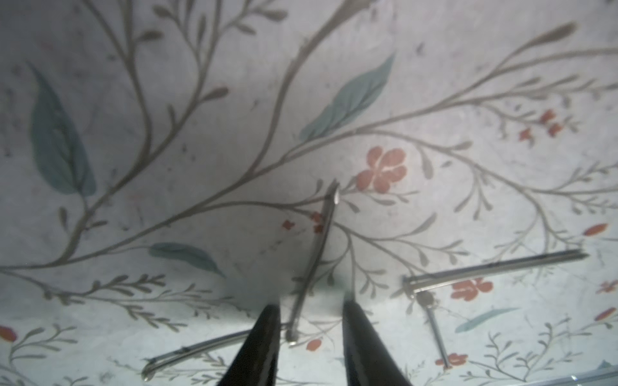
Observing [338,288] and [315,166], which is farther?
[338,288]

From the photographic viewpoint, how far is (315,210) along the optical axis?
70 mm

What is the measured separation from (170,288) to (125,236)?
0.083 ft

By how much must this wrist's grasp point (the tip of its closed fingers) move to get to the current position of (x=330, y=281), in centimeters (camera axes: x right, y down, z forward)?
(0.9, -1.7, -0.8)

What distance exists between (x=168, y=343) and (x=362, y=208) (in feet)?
0.35

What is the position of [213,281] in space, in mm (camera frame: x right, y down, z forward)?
(-36, 32, 83)

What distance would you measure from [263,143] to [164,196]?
3.4 centimetres

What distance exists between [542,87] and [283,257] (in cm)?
8.8

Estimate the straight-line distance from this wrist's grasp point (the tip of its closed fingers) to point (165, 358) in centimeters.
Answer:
7.6

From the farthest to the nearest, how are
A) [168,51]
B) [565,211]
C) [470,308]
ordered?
1. [470,308]
2. [565,211]
3. [168,51]

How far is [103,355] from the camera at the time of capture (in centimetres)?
10.2

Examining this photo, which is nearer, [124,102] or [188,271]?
[124,102]

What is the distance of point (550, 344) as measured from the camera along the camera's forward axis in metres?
0.12

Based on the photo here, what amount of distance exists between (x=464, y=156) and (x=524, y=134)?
1.7cm

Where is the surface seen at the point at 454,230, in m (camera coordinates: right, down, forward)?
(0.052, 0.012, 0.078)

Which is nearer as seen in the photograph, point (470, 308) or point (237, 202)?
point (237, 202)

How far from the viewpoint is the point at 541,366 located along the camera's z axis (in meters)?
0.14

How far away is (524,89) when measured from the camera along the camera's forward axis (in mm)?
56

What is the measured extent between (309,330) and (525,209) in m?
0.10

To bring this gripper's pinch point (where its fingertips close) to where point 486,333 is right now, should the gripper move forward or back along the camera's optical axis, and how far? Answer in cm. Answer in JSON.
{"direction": "forward", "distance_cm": 1.8}

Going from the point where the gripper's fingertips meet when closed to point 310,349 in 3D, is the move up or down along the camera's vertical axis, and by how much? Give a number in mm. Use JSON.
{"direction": "down", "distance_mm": 24}

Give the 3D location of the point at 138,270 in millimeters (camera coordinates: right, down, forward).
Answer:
(-61, 26, 78)

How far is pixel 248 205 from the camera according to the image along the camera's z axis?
0.222 ft

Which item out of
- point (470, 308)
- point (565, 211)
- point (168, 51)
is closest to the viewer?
point (168, 51)

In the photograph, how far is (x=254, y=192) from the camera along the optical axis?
0.216 ft

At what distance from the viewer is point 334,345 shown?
4.30 inches

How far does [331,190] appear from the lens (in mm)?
67
